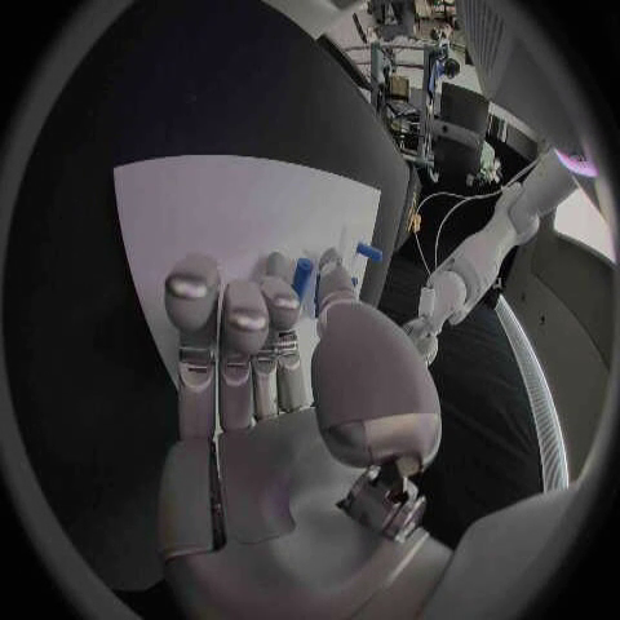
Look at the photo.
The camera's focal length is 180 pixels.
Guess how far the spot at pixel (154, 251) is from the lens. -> 7.0 cm.
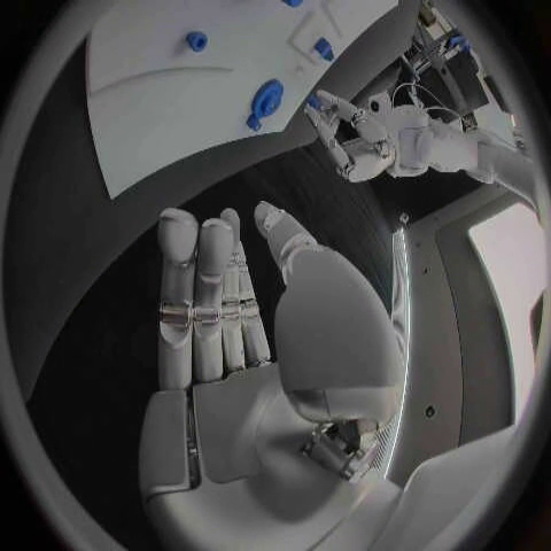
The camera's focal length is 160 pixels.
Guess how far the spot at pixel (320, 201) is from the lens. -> 116.8 cm.
